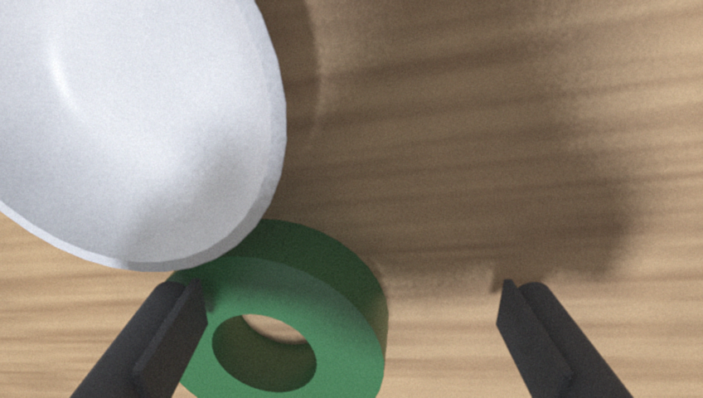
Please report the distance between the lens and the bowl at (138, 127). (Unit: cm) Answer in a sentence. The bowl at (138, 127) sits about 10.2 centimeters away.
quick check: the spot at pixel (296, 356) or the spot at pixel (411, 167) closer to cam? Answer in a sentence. The spot at pixel (411, 167) is nearer the lens.
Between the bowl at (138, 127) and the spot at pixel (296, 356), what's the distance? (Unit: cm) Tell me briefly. Somewhere around 8.7 centimeters.
